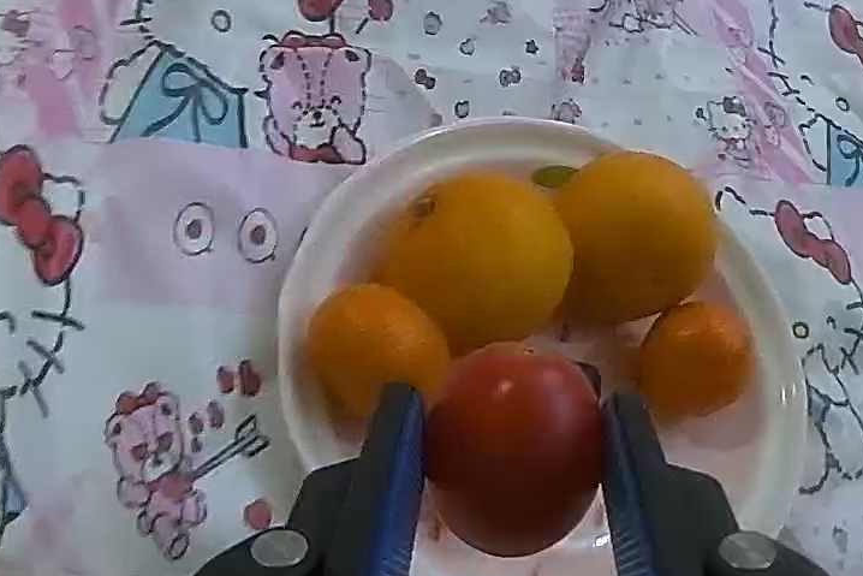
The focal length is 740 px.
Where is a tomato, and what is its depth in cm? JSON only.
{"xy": [512, 453], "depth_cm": 11.2}
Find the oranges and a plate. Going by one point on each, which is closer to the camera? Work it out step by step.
Oranges: pixel (482, 261), depth ≈ 22.5 cm
Plate: pixel (771, 475), depth ≈ 25.7 cm
Compare the depths: 22.5 < 25.7
Closer: oranges
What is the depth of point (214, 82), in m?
0.258
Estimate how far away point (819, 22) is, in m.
0.403
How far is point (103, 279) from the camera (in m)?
0.214
